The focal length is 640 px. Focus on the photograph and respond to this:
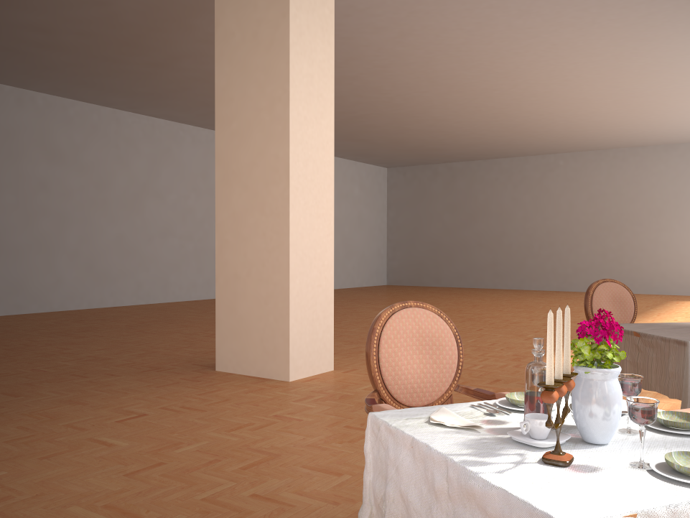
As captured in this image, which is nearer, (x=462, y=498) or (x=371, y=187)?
(x=462, y=498)

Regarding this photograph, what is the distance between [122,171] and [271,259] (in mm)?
8636

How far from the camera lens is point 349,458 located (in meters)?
3.43

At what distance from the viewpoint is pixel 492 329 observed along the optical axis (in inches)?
364

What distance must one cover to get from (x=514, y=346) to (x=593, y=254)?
38.4ft

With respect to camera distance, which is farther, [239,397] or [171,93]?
[171,93]

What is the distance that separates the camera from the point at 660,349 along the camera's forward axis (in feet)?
10.9

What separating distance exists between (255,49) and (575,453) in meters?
5.01

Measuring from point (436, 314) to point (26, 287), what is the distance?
10.8 m

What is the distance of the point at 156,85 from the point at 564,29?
6.71 metres

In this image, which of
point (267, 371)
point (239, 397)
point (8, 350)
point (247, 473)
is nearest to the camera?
point (247, 473)

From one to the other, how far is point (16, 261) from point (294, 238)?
25.8 ft

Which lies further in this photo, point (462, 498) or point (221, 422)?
point (221, 422)

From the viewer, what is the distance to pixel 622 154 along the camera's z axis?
17.6m

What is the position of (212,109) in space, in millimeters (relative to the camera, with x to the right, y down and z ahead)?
(-2677, -3026, 12939)

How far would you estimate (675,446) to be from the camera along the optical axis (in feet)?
4.67

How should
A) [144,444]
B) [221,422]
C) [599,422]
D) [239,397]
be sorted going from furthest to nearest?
[239,397]
[221,422]
[144,444]
[599,422]

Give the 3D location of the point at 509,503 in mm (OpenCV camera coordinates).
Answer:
(296, 439, 1140)

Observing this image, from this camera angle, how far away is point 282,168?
5.48m

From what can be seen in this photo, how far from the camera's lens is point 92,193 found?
12481mm

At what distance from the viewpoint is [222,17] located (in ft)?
19.3

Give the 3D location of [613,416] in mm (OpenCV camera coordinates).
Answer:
(593, 347, 1403)

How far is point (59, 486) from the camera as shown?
9.85ft
